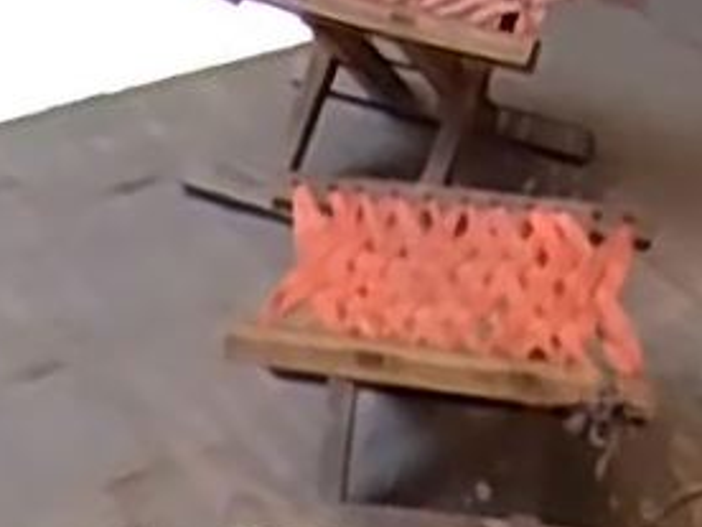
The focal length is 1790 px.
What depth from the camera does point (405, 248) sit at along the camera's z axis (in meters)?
1.308

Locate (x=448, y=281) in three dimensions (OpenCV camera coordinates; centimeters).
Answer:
(7.0, 1.3, 127.9)

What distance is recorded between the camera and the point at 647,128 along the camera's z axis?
1.830 meters

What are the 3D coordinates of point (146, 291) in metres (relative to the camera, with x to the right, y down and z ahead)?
(-0.178, 0.024, 1.552)

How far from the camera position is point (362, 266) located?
129.1 cm

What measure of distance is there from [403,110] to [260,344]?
67.2 cm

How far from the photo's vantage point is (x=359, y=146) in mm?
1781

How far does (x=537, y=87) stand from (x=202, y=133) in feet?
1.173

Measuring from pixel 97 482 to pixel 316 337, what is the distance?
0.809 feet

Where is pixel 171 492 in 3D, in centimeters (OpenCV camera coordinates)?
(-13.3, 17.0, 133.2)

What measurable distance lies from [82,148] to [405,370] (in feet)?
2.195

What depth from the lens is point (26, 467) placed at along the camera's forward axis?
4.408 feet

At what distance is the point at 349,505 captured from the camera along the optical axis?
51.15 inches

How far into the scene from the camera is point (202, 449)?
1357 mm

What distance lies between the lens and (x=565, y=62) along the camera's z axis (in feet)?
6.225

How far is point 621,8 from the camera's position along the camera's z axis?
78.33 inches
